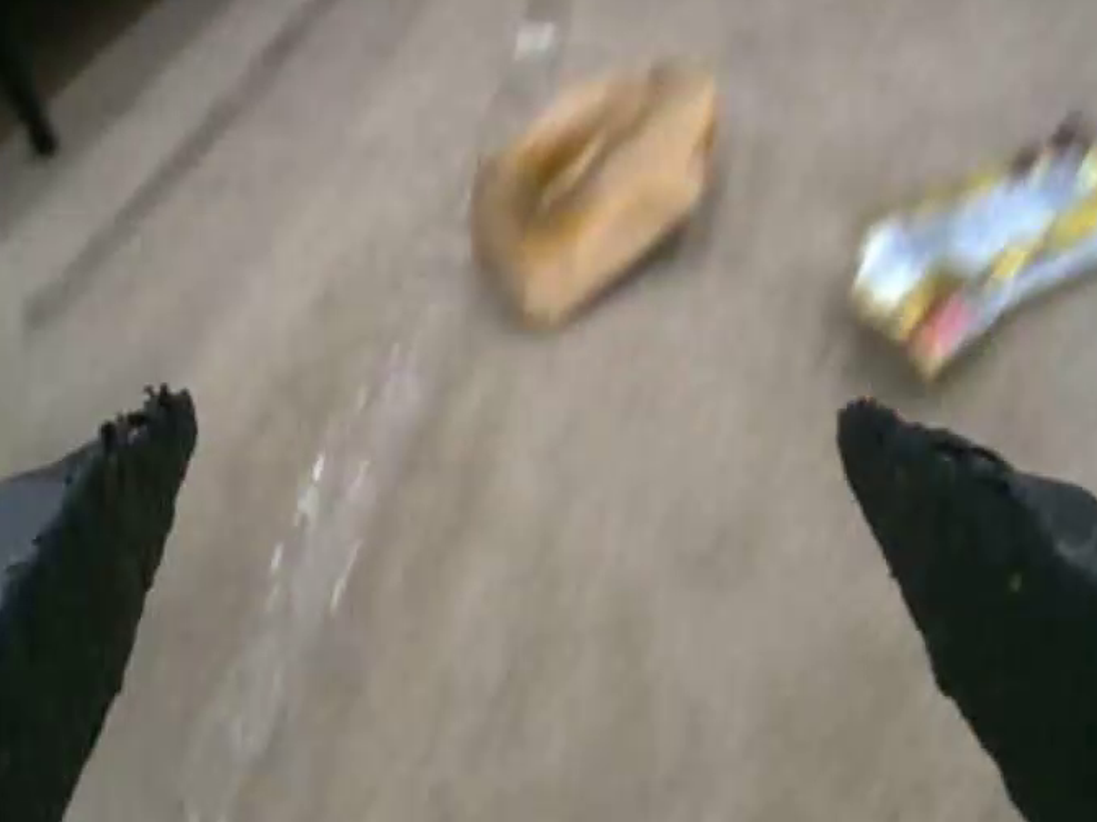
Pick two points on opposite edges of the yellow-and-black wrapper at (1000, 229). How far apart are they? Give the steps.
Actual size ≈ 6.9 cm
Endpoints: (968, 180), (1042, 293)
Size in pixels = √((1042 - 968)² + (293 - 180)²) = 135 px
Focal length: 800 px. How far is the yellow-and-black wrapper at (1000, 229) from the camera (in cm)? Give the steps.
Depth = focal length · actual size / size in pixels = 800 · 6.9 / 135 = 40.9 cm
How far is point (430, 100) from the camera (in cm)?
72.2
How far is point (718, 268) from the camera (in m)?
0.488
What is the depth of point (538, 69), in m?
0.705
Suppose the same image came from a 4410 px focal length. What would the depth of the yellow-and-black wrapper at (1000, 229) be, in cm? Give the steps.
Depth = focal length · actual size / size in pixels = 4410 · 6.9 / 135 = 225.4 cm
